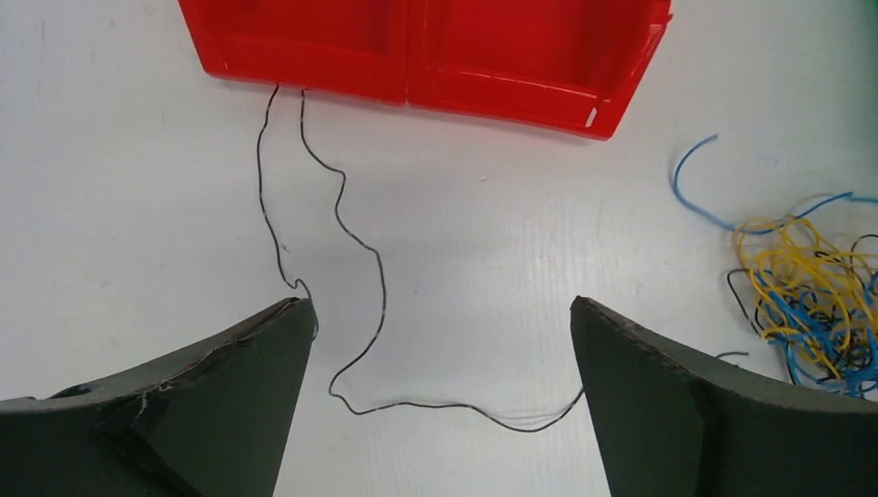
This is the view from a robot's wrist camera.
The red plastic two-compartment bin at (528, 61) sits 11 in from the camera.
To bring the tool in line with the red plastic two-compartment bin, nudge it right.
